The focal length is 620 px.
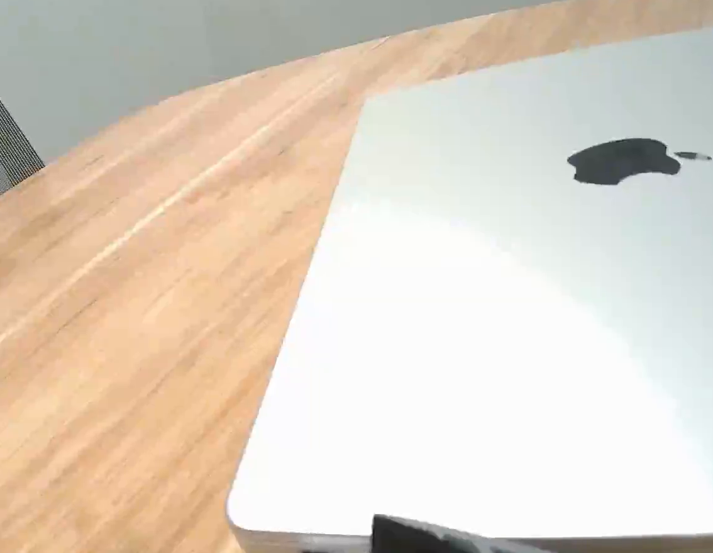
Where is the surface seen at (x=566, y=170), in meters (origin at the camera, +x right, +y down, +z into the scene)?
(0.075, -0.038, 0.240)

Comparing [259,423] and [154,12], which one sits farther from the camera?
[154,12]

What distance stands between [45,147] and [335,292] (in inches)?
76.39

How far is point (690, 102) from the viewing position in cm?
26.6

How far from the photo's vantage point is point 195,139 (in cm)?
49.9

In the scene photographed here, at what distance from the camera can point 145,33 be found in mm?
2178

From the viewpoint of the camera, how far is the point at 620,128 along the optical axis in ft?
0.850

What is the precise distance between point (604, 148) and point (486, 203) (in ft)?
0.176

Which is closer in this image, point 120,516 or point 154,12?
point 120,516

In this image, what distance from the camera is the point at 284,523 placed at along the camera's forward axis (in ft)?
0.417

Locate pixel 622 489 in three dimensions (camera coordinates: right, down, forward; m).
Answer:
(0.052, 0.039, 0.121)

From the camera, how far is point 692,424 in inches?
5.15

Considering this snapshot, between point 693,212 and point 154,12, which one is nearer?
point 693,212

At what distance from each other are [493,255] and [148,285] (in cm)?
16.3

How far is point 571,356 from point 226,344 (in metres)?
0.119

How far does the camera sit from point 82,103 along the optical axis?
6.400 feet

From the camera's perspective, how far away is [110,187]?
460 millimetres

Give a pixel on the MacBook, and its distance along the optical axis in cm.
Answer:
(593, 311), 16.9 cm
